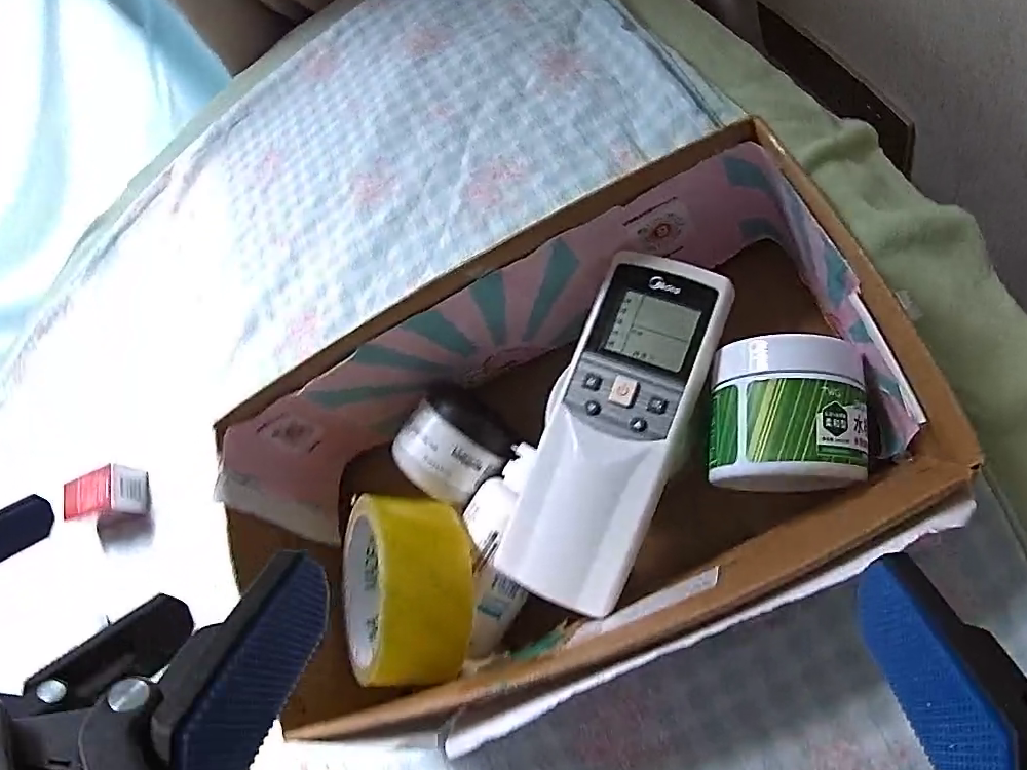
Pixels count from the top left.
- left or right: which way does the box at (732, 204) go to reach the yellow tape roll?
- Left.
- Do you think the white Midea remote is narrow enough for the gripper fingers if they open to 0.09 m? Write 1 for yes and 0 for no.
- 1
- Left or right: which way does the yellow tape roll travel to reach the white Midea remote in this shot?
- Right.
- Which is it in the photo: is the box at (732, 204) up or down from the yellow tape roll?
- Up.
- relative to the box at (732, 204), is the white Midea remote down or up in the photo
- Down.
